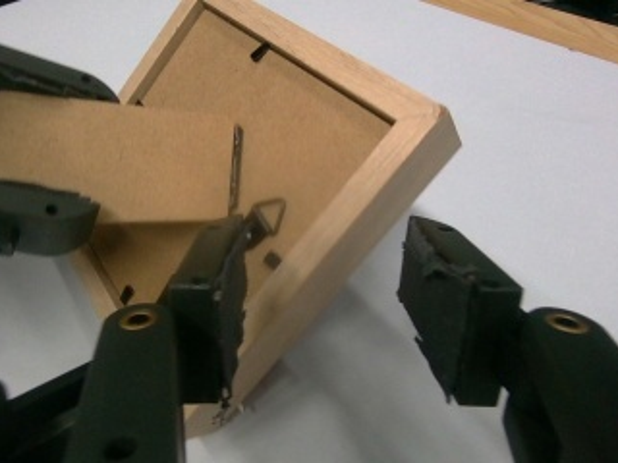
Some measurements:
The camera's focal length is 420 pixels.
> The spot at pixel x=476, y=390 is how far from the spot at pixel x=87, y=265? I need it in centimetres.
~13.8 cm
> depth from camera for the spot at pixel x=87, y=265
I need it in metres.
~0.153 m
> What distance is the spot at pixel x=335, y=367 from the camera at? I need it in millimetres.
~154 mm
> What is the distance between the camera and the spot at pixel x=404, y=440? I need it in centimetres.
~13.9 cm
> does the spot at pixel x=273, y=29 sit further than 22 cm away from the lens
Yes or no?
No
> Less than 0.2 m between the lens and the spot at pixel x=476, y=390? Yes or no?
Yes
